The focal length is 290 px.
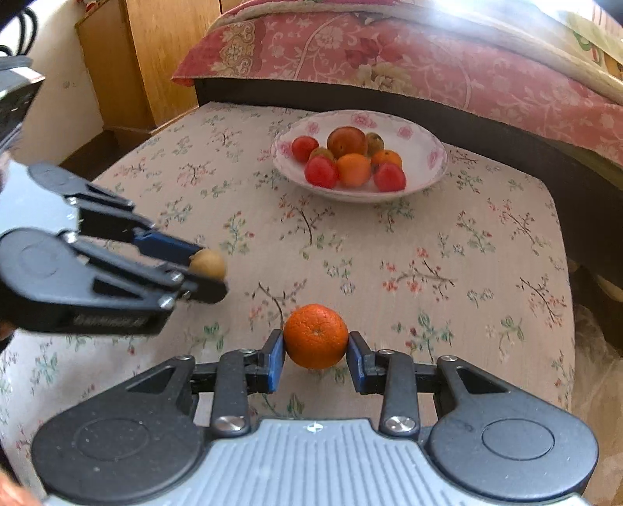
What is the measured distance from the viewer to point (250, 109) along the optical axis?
421 mm

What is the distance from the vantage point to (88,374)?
0.546 feet

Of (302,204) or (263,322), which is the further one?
(302,204)

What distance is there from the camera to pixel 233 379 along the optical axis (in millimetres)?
76

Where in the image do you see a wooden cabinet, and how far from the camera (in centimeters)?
(155, 58), 58.5 centimeters

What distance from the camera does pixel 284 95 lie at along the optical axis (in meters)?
0.397

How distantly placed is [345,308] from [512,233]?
7.18 inches

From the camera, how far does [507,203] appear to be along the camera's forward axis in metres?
0.256

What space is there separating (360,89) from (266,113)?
0.154 meters

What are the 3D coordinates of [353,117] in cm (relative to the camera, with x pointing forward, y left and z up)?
(32.7, -5.0, 19.1)

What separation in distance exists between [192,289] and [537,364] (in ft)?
0.775

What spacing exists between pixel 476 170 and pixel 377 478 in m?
0.349

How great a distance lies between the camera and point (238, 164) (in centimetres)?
31.7

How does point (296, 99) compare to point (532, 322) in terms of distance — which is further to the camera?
point (296, 99)

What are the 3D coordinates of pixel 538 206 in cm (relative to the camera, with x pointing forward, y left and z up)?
(25.2, -25.6, 7.3)

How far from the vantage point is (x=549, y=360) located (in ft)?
0.507

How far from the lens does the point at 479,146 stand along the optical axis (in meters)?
0.309

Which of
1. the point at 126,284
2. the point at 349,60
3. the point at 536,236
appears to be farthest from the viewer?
the point at 349,60

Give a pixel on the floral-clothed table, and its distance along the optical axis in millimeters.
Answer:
(447, 272), 211 millimeters
